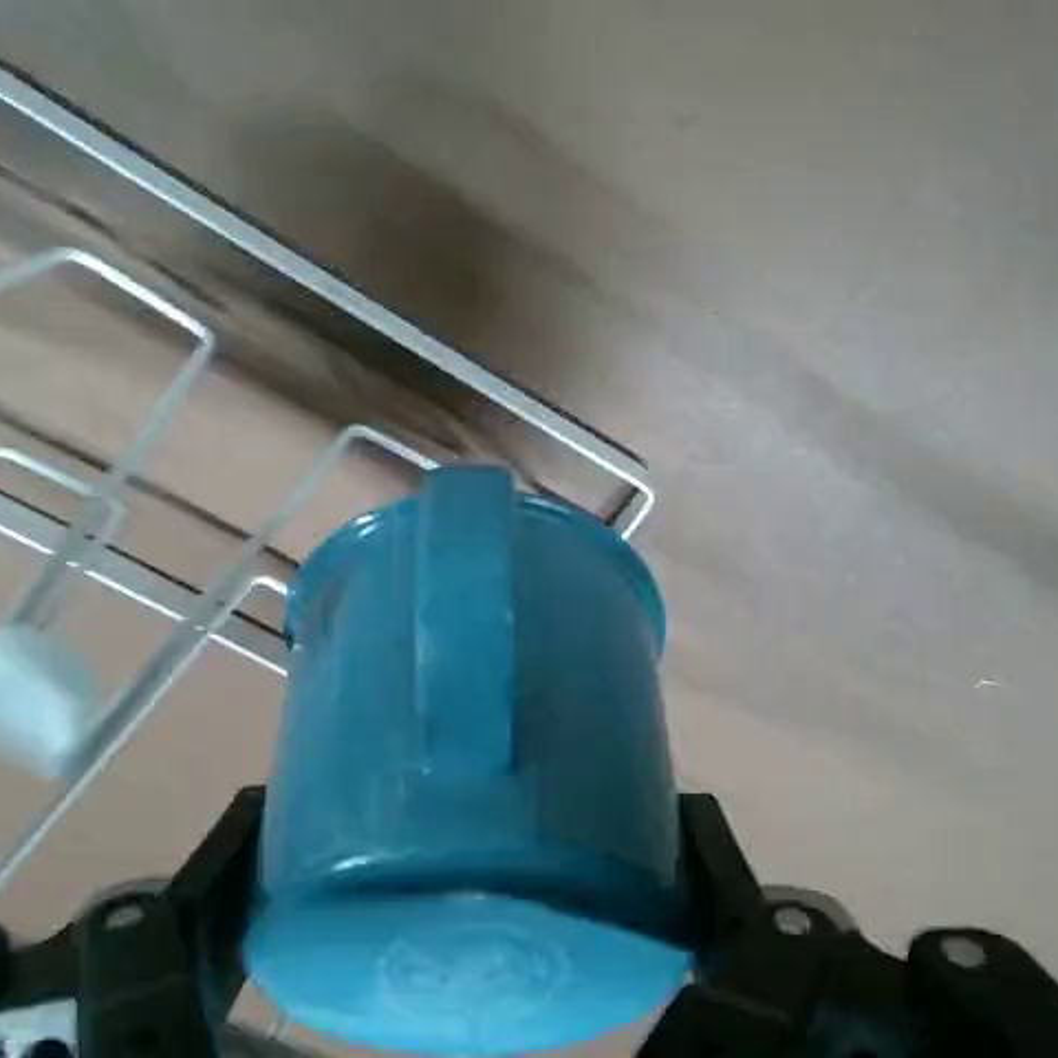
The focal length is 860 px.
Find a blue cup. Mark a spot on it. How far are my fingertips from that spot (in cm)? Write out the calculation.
Where the fingertips would meet: pixel (483, 818), depth ≈ 15.6 cm
Blue cup: pixel (472, 854), depth ≈ 10.7 cm
Forward = object depth - fingertip depth = 10.7 - 15.6 = -4.9 cm
Right of the fingertips ≈ 0.1 cm
Down from the fingertips ≈ -1.1 cm
Straight-line distance = √(forward² + right² + down²) = √((-4.9)² + 0.1² + (-1.1)²) = 5.0 cm
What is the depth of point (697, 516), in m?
0.28
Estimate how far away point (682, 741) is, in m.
0.33
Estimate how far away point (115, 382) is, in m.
0.27
